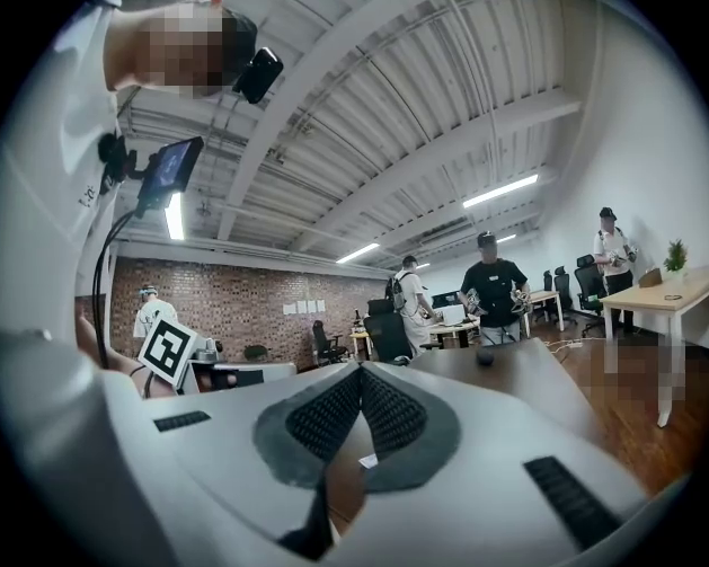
Q1. Tell me how far into the scene point (349, 207) sits, measured from the camera.
[a] 4 feet
[b] 8 feet
A1. b

Q2. please estimate depth for point (226, 274)
[a] 10 feet
[b] 18 feet
A2. a

Q3. Check whether the distance from the camera to point (245, 183) exceeds 12 feet.
[a] Yes
[b] No
A3. b

Q4. Is the distance from the camera to point (490, 179) smaller than the distance from the camera to point (454, 201)?
[a] Yes
[b] No
A4. a

Q5. depth from camera for point (375, 211)
[a] 10 feet
[b] 74 feet
[c] 20 feet
[d] 38 feet
A5. a

Q6. Length of the straight line joining point (490, 179) and point (245, 183)?
[a] 25 feet
[b] 12 feet
[c] 50 feet
A6. b

Q7. Now find how far point (454, 201) is from point (315, 150).
[a] 6 feet
[b] 9 feet
A7. b

Q8. Depth to point (315, 150), please.
[a] 9 feet
[b] 3 feet
[c] 5 feet
A8. c

